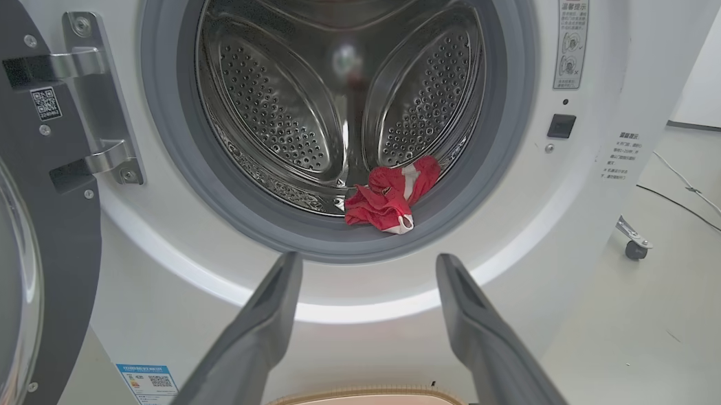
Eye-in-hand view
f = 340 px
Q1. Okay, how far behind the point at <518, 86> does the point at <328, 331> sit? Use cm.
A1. 12

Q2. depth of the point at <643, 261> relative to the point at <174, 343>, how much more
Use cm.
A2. 51

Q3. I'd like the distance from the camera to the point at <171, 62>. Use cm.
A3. 26

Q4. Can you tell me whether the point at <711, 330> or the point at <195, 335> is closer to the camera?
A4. point at <195, 335>

